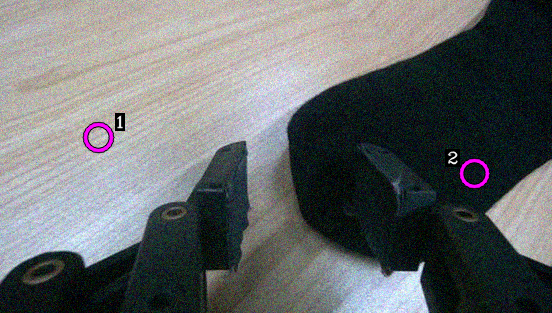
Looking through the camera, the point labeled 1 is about 10.9 centimeters away.
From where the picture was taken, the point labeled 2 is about 12.8 centimeters away.
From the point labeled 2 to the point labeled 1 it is 16.2 centimeters.
